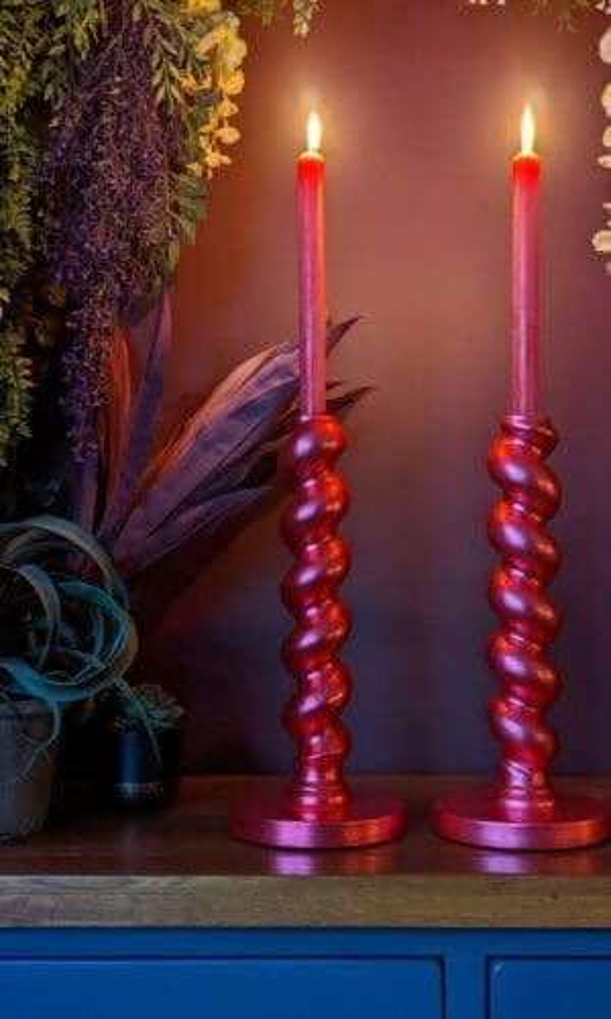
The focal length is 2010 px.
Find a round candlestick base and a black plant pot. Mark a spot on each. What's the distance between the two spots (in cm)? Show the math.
Round candlestick base: at (318, 832), depth ≈ 160.3 cm
Black plant pot: at (143, 769), depth ≈ 173.9 cm
Difference across the image ≈ 15.4 cm
Depth difference = 173.9 - 160.3 = 13.6 cm
Distance = sqrt(difference across the image^2 + depth difference^2) = sqrt(15.4^2 + 13.6^2) = 20.5 cm
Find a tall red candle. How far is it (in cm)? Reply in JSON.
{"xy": [524, 274], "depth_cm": 165.0}
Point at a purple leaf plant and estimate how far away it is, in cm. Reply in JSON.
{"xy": [192, 453], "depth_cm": 179.9}
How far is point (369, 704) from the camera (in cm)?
194.4
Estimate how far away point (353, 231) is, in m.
1.959
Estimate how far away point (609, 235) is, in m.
1.936
